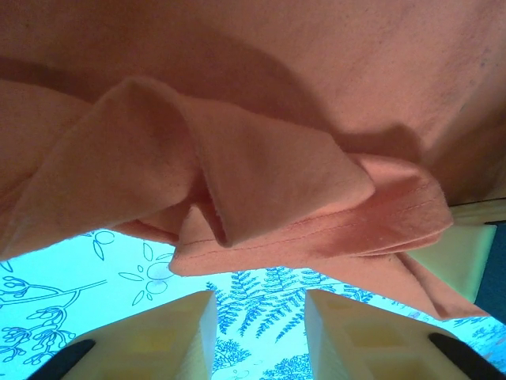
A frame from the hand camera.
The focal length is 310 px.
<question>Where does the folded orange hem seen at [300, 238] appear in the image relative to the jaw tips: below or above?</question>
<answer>above</answer>
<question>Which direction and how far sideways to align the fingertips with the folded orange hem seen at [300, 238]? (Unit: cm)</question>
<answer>1.8 cm right</answer>
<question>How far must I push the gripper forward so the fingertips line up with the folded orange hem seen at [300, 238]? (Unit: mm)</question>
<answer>42 mm</answer>
